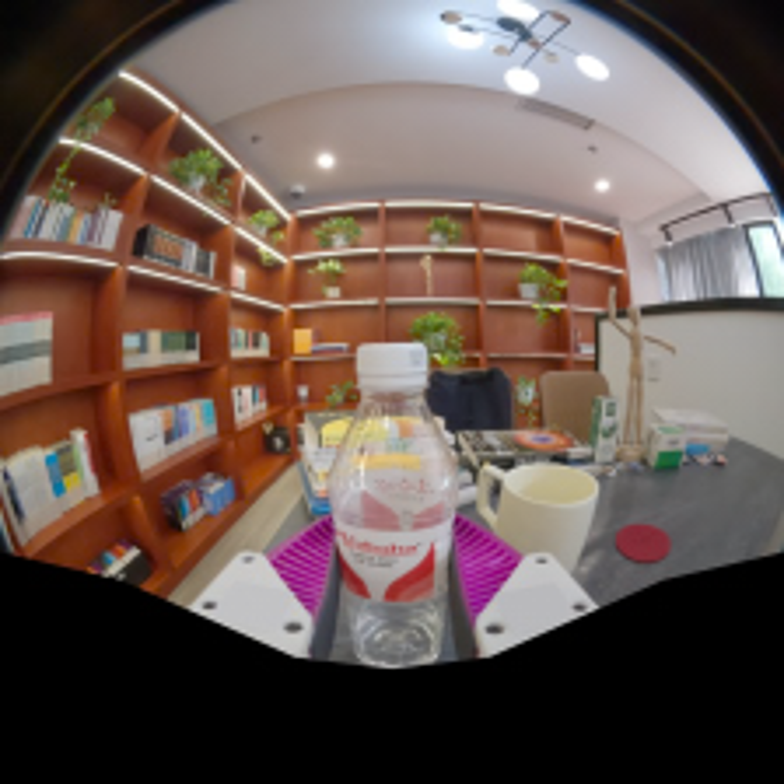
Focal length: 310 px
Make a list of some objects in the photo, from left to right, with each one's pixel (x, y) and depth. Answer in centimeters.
- green potted plant: [264, 222]; 188.1 cm
- green potted plant: [330, 271]; 236.2 cm
- green potted plant: [337, 232]; 225.4 cm
- green potted plant: [341, 393]; 255.6 cm
- green potted plant: [435, 330]; 228.4 cm
- green potted plant: [442, 232]; 221.2 cm
- green potted plant: [540, 285]; 215.4 cm
- white mug: [547, 505]; 18.8 cm
- brown chair: [565, 397]; 106.0 cm
- green and white box: [603, 407]; 49.0 cm
- wooden mannequin figure: [631, 449]; 49.1 cm

